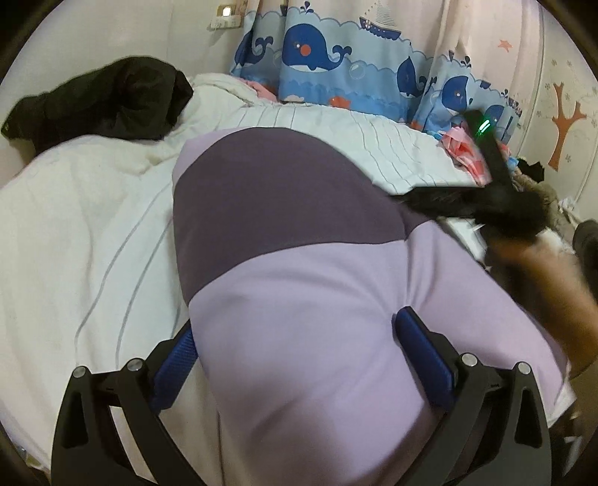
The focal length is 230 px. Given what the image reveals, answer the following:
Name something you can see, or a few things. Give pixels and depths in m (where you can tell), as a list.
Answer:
- pink cloth (464, 153): 0.680 m
- blue whale-print curtain (336, 55): 0.727 m
- white striped bed (85, 231)

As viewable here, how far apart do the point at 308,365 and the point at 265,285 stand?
1.30 inches

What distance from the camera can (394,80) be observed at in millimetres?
808

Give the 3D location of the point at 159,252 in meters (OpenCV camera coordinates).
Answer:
(-0.179, 0.002, 0.254)

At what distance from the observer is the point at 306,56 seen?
0.719 m

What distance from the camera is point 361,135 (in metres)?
0.705

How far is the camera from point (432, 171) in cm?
62.4

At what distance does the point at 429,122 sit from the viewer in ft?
2.712

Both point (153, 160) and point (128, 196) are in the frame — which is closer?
point (128, 196)

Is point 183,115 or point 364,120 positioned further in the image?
point 364,120

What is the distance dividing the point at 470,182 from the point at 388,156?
0.332m

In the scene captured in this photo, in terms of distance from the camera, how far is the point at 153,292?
0.212 meters

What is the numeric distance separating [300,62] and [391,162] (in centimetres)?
61.4

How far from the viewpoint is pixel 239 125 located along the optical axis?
62.9 cm

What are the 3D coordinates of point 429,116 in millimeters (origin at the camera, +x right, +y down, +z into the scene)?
(602, -626, 812)

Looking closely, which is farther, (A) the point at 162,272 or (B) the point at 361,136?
(B) the point at 361,136

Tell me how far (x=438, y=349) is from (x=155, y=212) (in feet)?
1.228

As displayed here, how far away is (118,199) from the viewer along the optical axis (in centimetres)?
27.4
